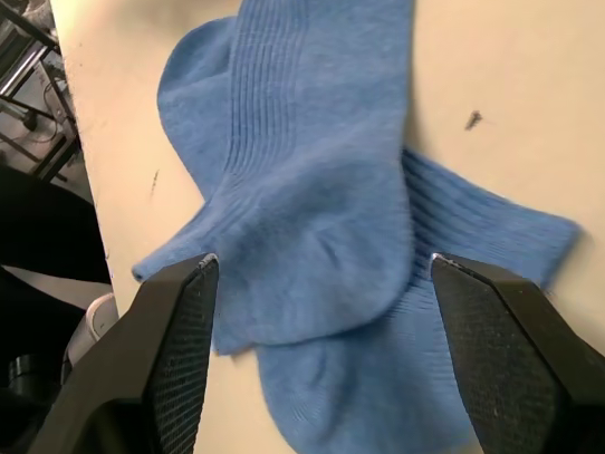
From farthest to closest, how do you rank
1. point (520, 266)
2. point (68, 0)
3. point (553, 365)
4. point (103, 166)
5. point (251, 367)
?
point (68, 0), point (103, 166), point (251, 367), point (520, 266), point (553, 365)

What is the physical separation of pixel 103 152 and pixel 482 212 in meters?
0.220

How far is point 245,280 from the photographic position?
0.155 meters

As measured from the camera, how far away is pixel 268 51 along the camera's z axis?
188mm

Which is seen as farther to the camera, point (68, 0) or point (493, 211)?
point (68, 0)

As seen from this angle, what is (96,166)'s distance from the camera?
10.08 inches

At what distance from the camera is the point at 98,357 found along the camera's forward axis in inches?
2.44

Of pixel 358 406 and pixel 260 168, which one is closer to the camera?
pixel 358 406

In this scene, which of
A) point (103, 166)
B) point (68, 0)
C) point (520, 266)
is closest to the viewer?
point (520, 266)

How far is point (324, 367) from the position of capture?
0.128 metres

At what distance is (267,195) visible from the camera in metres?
0.151

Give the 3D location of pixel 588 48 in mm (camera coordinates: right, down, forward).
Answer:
(84, -53, 129)

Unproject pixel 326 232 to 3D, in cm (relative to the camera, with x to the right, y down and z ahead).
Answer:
(0.7, 0.2, 13.8)

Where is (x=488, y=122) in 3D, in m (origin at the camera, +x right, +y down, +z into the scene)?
(0.057, -0.032, 0.136)

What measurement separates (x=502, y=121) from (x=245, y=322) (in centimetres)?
10.5

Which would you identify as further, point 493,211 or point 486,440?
point 493,211

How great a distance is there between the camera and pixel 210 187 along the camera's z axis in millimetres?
186

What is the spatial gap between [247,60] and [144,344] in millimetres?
155

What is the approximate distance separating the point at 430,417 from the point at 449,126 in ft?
0.287

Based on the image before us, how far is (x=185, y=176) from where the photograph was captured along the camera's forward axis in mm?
206

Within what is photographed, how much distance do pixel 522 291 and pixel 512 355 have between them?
0.53 inches

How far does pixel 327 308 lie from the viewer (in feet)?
0.425

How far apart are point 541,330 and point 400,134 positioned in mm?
85
